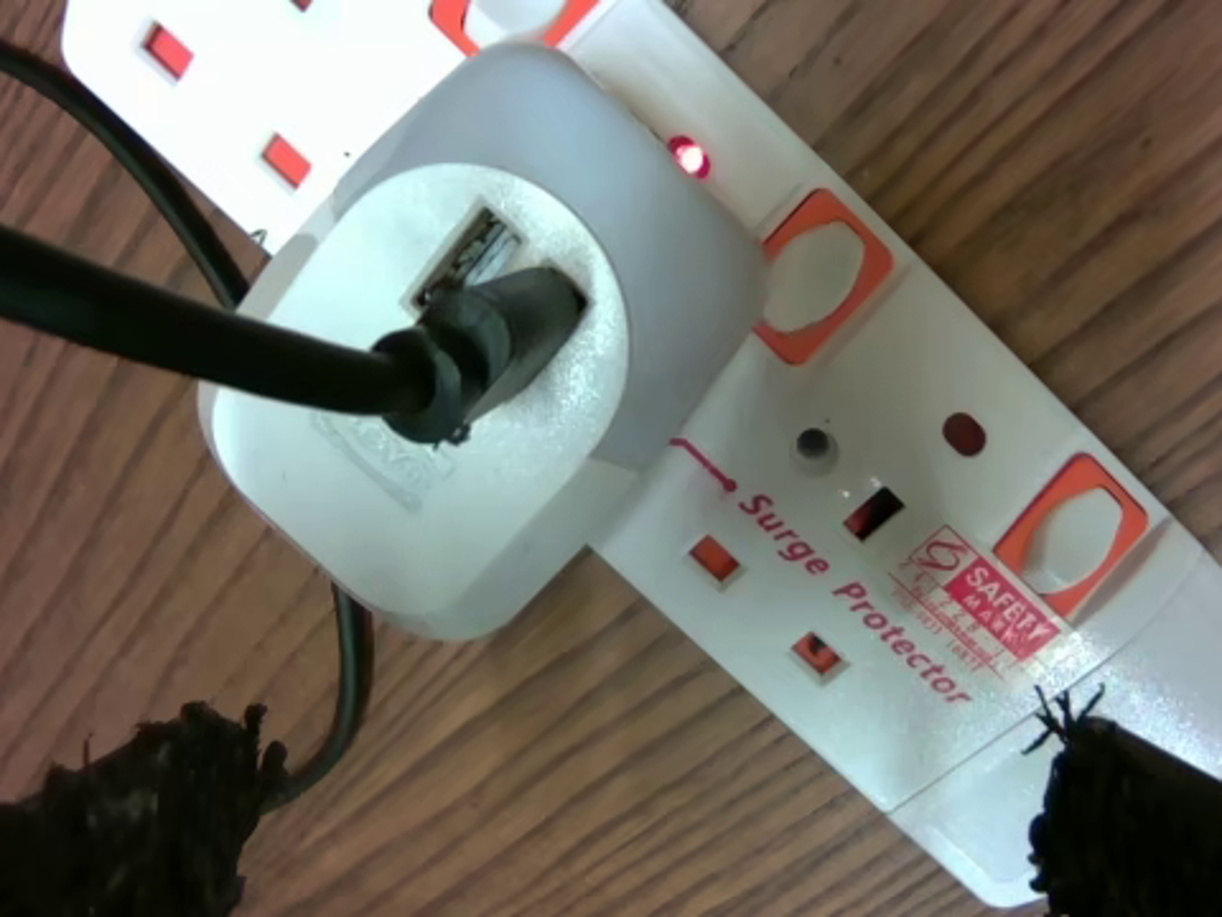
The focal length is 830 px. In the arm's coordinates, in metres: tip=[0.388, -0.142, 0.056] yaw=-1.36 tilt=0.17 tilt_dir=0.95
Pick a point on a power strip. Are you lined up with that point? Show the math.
Power strip: at (948, 612)
Where the gripper would land: (689, 605)
Offset right in the picture ≈ 0.038 m
Offset up in the picture ≈ 0.003 m
Picture right, in the arm's axes = (cos(yaw), sin(yaw)) = (cos(-1.36), sin(-1.36)) = (0.209, -0.978)
Picture up, in the arm's axes = (-sin(yaw), cos(yaw)) = (0.978, 0.209)
Move = offset right × picture right + offset up × picture up = 0.038 × (0.209, -0.978) + 0.003 × (0.978, 0.209) = (0.011, -0.037) m
Goal = tip + move = (0.388, -0.142) + (0.011, -0.037) = (0.399, -0.179) m
Distance to move = √(0.011² + (-0.037)²) = 0.039 m
Lined up (within 0.02 m)? 0.039 ≥ 0.02, so no
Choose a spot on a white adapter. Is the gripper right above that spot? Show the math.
White adapter: at (454, 523)
Where the gripper would land: (689, 605)
Offset right in the picture ≈ -0.024 m
Offset up in the picture ≈ 0.027 m
Picture right, in the arm's axes = (cos(yaw), sin(yaw)) = (cos(-1.36), sin(-1.36)) = (0.209, -0.978)
Picture up, in the arm's axes = (-sin(yaw), cos(yaw)) = (0.978, 0.209)
Move = offset right × picture right + offset up × picture up = -0.024 × (0.209, -0.978) + 0.027 × (0.978, 0.209) = (0.021, 0.029) m
Goal = tip + move = (0.388, -0.142) + (0.021, 0.029) = (0.409, -0.113) m
Distance to move = √(0.021² + 0.029²) = 0.036 m
Lined up (within 0.02 m)? 0.036 ≥ 0.02, so no
